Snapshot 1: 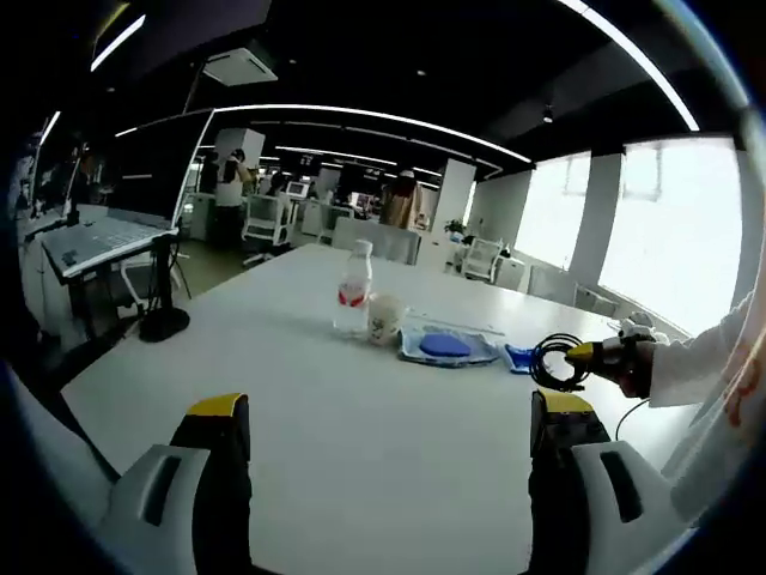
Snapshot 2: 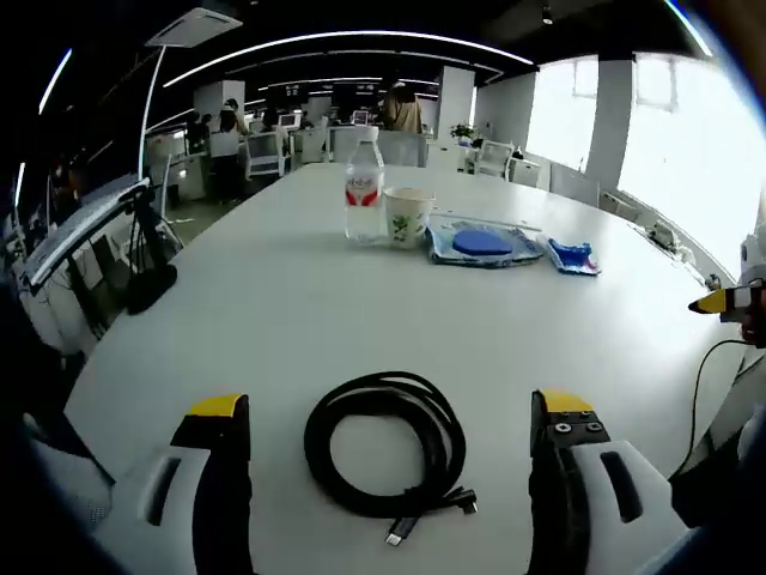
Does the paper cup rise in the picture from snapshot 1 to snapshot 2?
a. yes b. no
a. yes
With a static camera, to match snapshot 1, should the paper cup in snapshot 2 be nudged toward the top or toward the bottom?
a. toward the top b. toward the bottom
b. toward the bottom
